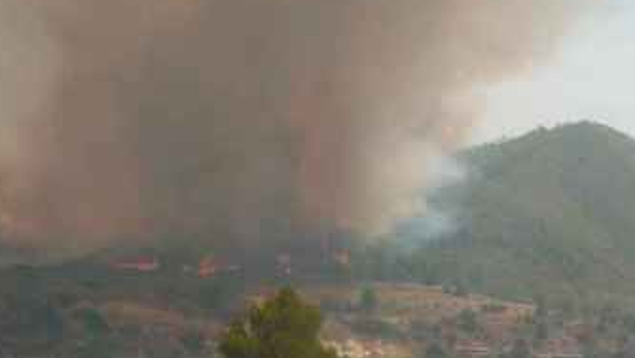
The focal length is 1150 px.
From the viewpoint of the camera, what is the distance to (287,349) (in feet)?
69.5

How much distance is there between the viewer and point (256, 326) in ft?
70.1

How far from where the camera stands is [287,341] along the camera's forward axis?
2126 cm

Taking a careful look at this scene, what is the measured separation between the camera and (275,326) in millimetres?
21346

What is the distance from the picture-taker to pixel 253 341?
2125cm
